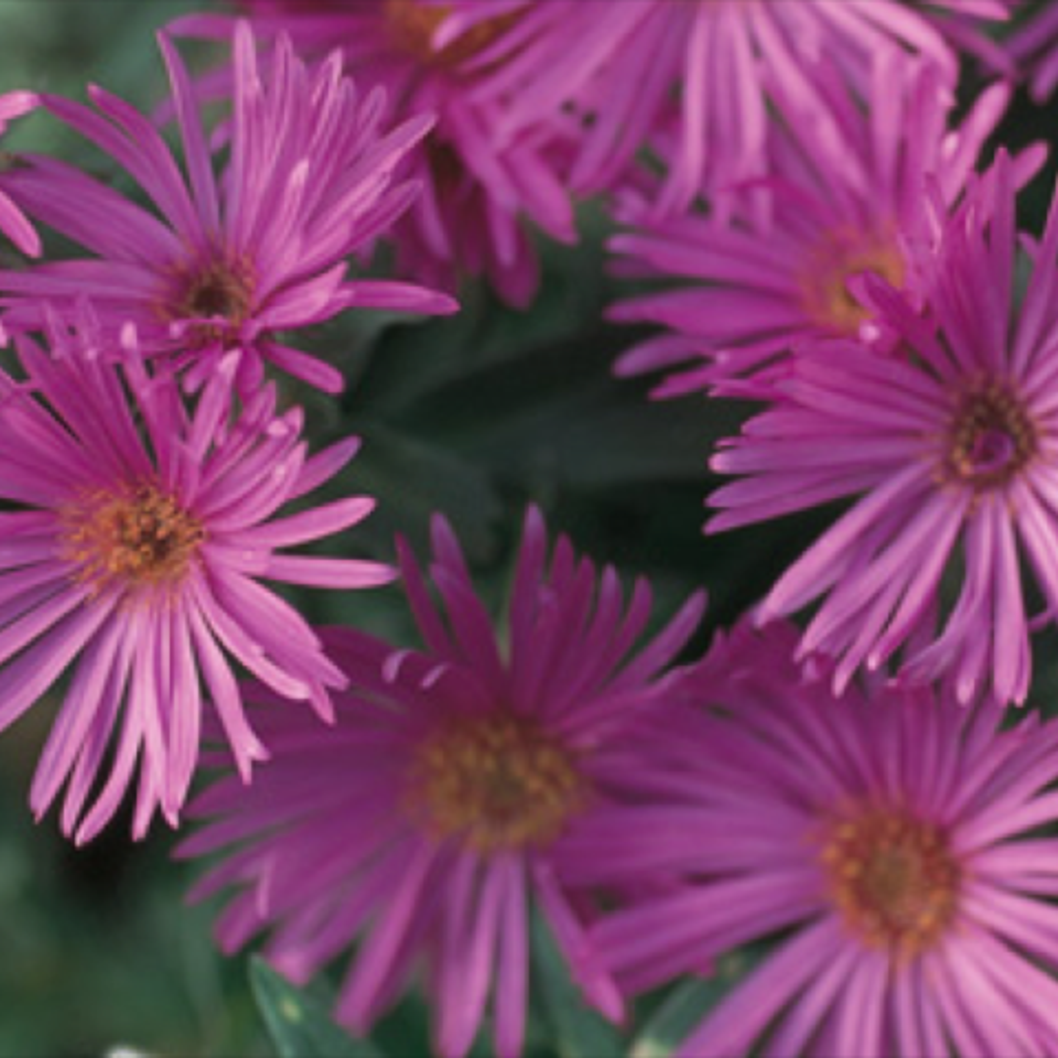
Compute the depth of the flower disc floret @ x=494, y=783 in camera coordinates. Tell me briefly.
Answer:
Approximately 240 mm.
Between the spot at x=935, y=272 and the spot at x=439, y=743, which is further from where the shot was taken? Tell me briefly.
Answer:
The spot at x=439, y=743, I'd say.
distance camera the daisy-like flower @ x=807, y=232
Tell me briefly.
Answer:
About 232 mm from the camera.
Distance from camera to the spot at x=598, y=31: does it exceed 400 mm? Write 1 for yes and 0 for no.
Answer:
0
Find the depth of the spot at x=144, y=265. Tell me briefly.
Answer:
Roughly 211 mm.
